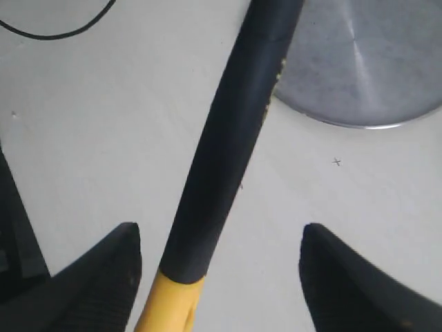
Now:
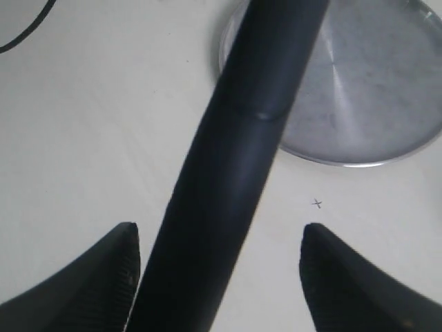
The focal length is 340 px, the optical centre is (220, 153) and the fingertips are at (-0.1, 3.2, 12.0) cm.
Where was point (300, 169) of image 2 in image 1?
[323, 133]
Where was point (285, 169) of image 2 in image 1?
[310, 133]
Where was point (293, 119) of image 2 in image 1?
[317, 89]
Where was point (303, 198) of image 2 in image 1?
[324, 157]
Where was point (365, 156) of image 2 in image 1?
[382, 120]
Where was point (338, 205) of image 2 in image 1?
[355, 163]
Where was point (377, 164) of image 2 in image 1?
[393, 126]
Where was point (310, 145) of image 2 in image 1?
[333, 112]
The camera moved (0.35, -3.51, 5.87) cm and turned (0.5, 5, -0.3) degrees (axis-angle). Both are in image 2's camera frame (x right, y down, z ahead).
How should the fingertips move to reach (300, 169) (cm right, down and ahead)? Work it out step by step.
In image 1: (323, 133)
Lens distortion: small
Corrected for the turn = (323, 133) rotated by (-0.5, -5, 0.3) degrees = (291, 137)
Parallax in y = 137 - 169 = -32 px
Pixels from centre = 137 - 153 = -16 px
Depth = (focal length × move down - pixels from centre × move ahead) / parallax = (340 × (-3.51) - (-16) × 5.87) / (-32) = (-1193.4 - (-93.92)) / (-32) = -1099.48 / (-32) = 34.4 cm
Right of the camera = (x - centre x) × depth / focal length = (300 - 220) × 34.4 / 340 = 8.1 cm
Down from the camera = (y - centre y) × depth / focal length = (169 - 153) × 34.4 / 340 = 1.6 cm
From the fingertips = (right, down, depth) - fingertips = (8.1, 1.6, 34.4) - (-0.1, 3.2, 12.0) = (8.2, -1.6, 22.4) cm
If I closed now, would that point be between the fingertips? no
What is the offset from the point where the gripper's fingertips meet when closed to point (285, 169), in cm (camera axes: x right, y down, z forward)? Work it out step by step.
In image 1: (310, 133)
Lens distortion: small
Corrected for the turn = (310, 133) rotated by (-0.5, -5, 0.3) degrees = (279, 137)
Parallax in y = 137 - 169 = -32 px
Pixels from centre = 137 - 153 = -16 px
Depth = (focal length × move down - pixels from centre × move ahead) / parallax = (340 × (-3.51) - (-16) × 5.87) / (-32) = (-1193.4 - (-93.92)) / (-32) = -1099.48 / (-32) = 34.4 cm
Right of the camera = (x - centre x) × depth / focal length = (285 - 220) × 34.4 / 340 = 6.6 cm
Down from the camera = (y - centre y) × depth / focal length = (169 - 153) × 34.4 / 340 = 1.6 cm
From the fingertips = (right, down, depth) - fingertips = (6.6, 1.6, 34.4) - (-0.1, 3.2, 12.0) = (6.7, -1.6, 22.4) cm
If I closed now, would that point be between the fingertips? no
